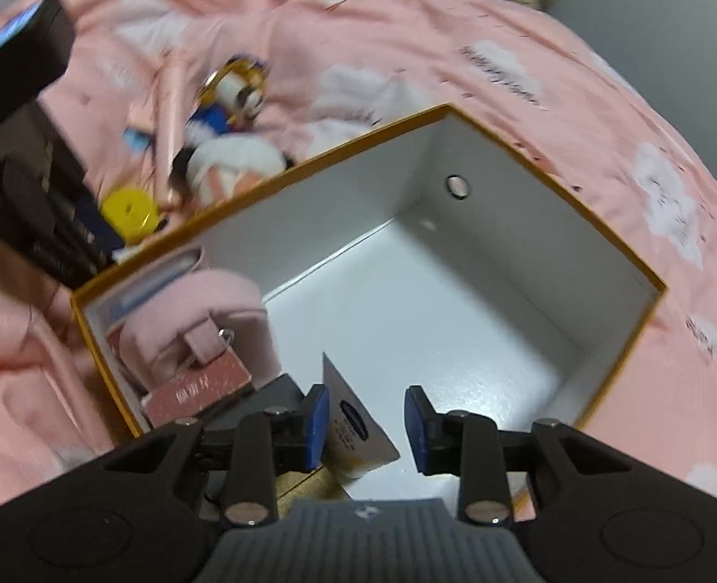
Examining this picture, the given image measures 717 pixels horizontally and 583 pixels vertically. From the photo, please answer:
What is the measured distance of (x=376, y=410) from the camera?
28.4cm

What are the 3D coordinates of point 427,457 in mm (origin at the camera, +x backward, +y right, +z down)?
(-92, 16, 40)

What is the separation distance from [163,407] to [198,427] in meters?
0.118

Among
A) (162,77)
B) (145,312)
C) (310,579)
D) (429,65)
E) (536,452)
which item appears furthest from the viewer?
(429,65)

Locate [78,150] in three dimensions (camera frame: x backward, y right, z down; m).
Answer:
(-0.273, -0.237, -0.119)

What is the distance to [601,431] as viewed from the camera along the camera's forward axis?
0.842 feet

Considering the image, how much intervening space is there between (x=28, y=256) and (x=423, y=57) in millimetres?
572

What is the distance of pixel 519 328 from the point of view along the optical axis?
329mm

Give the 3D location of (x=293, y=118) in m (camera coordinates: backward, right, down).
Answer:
(-0.422, -0.072, -0.190)

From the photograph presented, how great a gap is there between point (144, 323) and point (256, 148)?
19.5 centimetres

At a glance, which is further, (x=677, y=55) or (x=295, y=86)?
(x=677, y=55)

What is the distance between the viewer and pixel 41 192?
0.561ft

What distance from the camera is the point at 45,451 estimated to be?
13.7 centimetres

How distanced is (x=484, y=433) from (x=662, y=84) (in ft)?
7.065

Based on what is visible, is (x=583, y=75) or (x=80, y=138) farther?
(x=583, y=75)

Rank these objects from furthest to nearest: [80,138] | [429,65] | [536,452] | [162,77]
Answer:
[429,65], [162,77], [80,138], [536,452]

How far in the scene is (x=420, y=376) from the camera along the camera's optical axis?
0.301m

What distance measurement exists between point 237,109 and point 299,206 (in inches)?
7.45

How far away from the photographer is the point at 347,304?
12.86 inches

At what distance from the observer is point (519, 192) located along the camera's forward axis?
293mm

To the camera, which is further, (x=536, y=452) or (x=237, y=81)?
(x=237, y=81)

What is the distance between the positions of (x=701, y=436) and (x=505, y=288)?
0.232 m

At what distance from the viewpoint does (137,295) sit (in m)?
0.205
